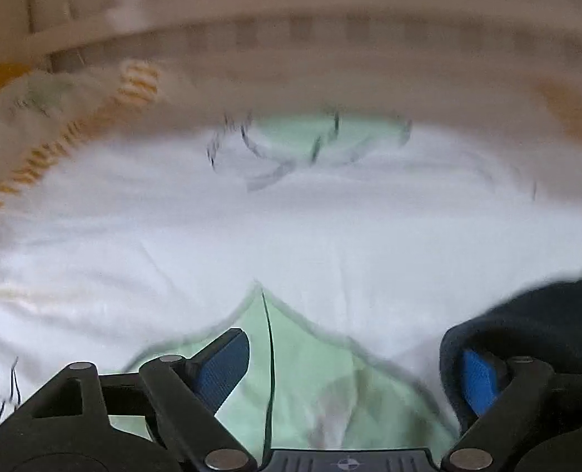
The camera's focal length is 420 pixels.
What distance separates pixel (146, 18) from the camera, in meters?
About 0.816 meters.
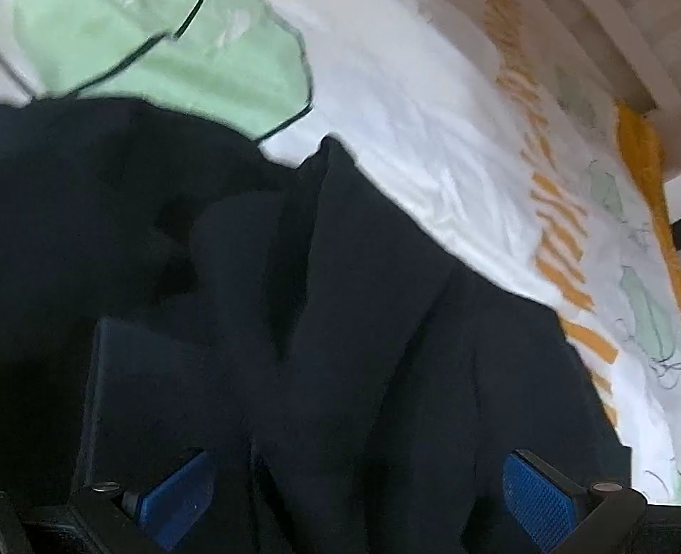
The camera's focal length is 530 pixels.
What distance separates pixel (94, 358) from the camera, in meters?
About 0.152 meters.
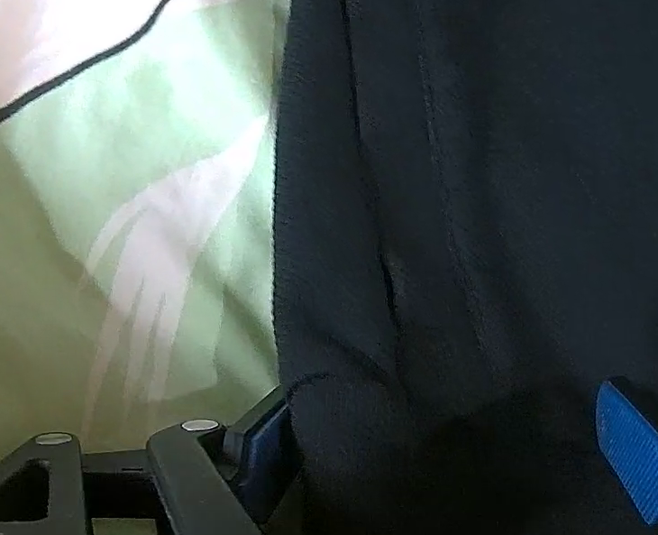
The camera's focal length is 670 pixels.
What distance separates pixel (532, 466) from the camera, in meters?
About 0.135 meters.
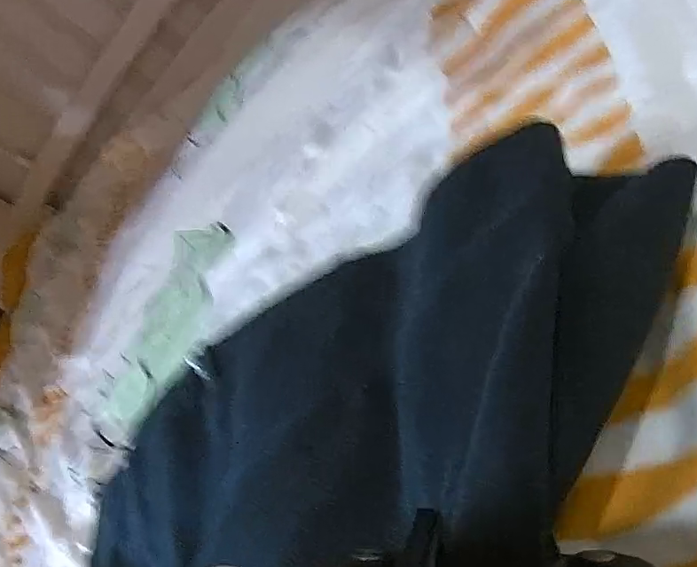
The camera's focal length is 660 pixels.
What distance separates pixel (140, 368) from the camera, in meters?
About 0.610 meters.
